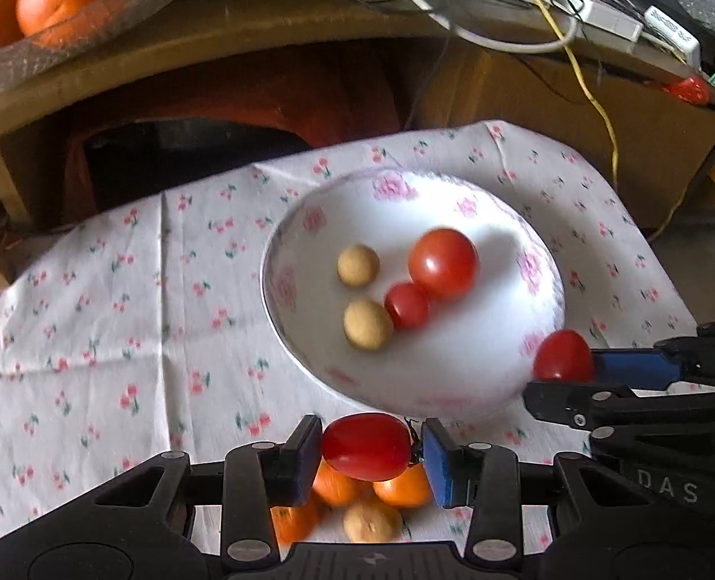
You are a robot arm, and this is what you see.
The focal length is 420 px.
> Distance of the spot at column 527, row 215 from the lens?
Approximately 31.9cm.
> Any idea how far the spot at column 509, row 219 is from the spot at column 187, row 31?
Approximately 25.0cm.
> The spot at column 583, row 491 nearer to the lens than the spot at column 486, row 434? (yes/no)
Yes.
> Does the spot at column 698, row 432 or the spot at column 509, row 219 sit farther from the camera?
The spot at column 509, row 219.
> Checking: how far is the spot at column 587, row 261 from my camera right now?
Approximately 29.7cm.
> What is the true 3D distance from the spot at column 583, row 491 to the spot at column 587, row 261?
Approximately 27.4cm.
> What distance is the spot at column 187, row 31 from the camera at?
Approximately 21.4cm.
